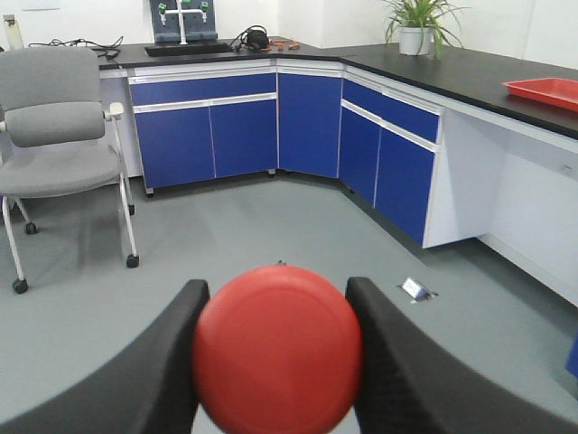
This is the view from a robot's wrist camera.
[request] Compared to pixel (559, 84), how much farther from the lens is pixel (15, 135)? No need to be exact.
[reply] 0.5m farther.
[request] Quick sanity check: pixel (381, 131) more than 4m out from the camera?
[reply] no
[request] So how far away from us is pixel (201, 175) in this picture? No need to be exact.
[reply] Somewhere near 2.6m.
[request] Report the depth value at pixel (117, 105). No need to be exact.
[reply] Approximately 2.0m.
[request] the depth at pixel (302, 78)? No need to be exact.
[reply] 2.4m from the camera.
